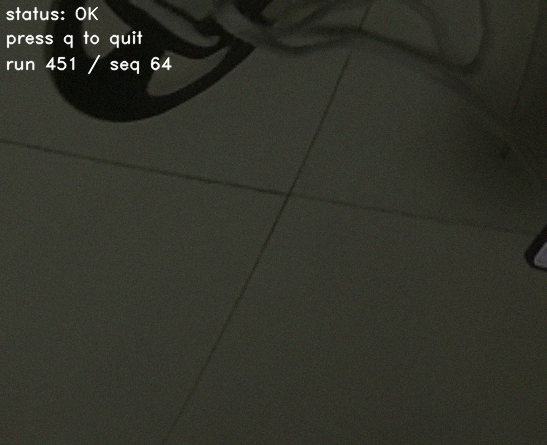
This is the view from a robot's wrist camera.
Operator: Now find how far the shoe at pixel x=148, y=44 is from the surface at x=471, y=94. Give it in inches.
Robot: around 8.6 inches
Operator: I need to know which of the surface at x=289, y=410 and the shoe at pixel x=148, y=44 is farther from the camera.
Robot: the surface at x=289, y=410
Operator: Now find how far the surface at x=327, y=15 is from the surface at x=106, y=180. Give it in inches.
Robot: around 6.5 inches
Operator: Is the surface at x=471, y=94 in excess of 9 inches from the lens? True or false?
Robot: true
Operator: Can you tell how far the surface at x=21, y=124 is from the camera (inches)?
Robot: around 13.1 inches
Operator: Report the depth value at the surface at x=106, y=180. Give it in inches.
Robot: around 14.6 inches
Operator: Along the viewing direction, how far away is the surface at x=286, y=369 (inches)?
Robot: around 20.8 inches
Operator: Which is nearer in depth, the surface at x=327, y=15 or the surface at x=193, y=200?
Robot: the surface at x=327, y=15
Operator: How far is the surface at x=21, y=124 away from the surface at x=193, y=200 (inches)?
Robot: around 4.6 inches
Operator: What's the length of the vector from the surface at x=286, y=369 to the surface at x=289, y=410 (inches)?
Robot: around 2.7 inches
